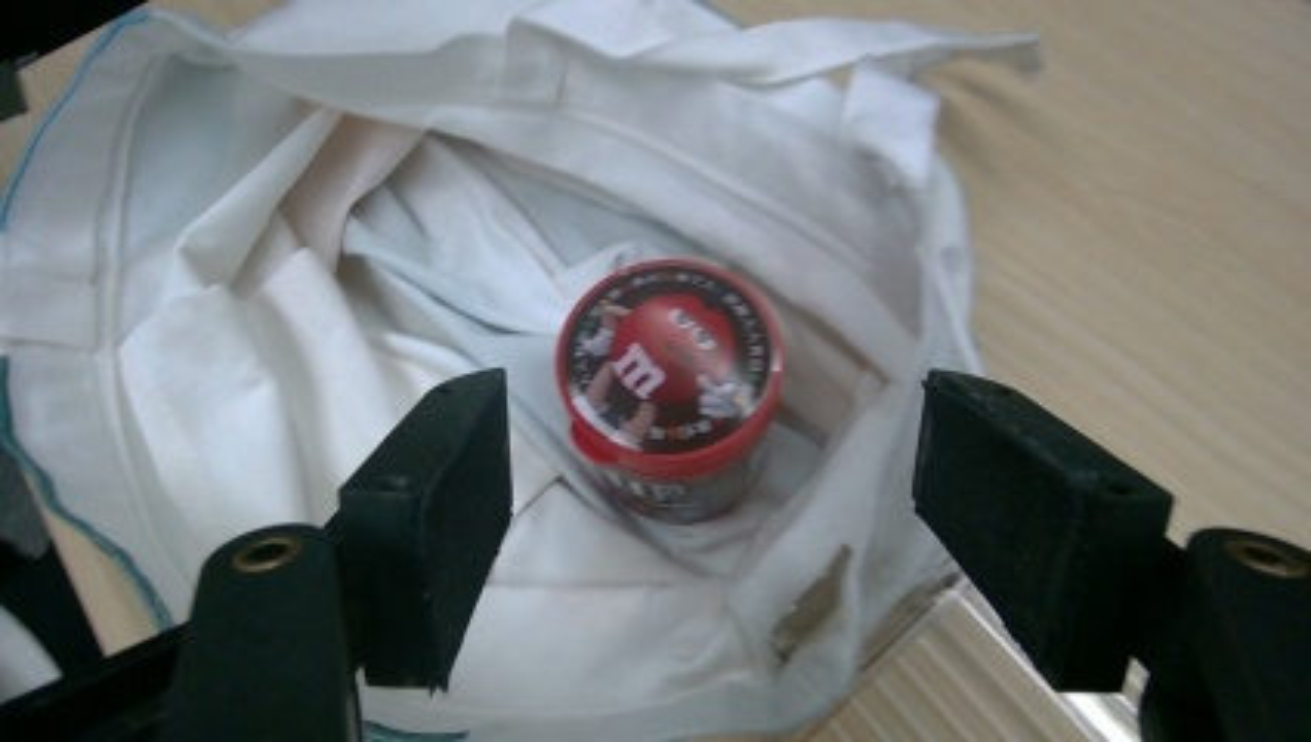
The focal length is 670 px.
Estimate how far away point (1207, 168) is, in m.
0.300
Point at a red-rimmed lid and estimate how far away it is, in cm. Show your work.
Pixel: (672, 347)
Opposite edges: (558, 369), (780, 369)
Size in pixels = 780 − 558 = 222 px
Real size ≈ 6.2 cm
Distance = focal length × real size / size in pixels = 670 × 6.2 / 222 = 18.7 cm
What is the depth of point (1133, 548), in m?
0.068
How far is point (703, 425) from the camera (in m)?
0.177
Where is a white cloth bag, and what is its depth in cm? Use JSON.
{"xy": [329, 193], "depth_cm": 27.9}
